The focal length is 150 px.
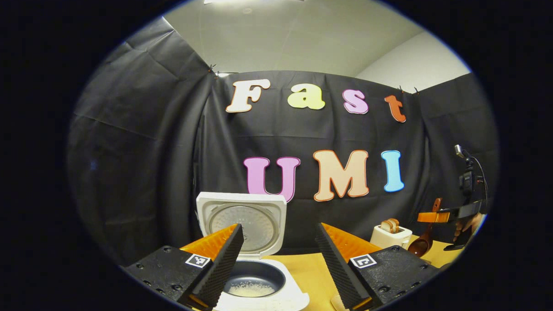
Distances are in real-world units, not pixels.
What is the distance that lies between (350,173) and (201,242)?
2.498 ft

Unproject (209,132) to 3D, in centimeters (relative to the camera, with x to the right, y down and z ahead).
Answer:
(-39.4, -15.3, 79.1)

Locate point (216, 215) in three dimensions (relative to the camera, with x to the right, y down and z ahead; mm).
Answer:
(-157, 174, 327)

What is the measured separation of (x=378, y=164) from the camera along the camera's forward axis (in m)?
0.704

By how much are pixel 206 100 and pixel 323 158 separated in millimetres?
842

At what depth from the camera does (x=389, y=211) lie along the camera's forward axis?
0.606 meters

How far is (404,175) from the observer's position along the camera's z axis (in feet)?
2.115

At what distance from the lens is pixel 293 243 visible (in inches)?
26.28

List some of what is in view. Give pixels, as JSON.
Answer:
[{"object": "little rice", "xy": [252, 289]}]

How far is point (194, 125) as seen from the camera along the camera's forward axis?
0.735 m

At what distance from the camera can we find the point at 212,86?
2.947 ft

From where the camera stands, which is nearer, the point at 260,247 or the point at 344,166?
the point at 260,247

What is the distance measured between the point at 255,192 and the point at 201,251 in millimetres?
703

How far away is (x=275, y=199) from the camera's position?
345mm

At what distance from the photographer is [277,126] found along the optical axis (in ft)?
2.662

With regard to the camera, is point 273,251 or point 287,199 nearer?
point 273,251

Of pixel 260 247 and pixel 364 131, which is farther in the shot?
pixel 364 131

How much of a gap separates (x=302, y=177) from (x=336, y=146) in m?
0.264
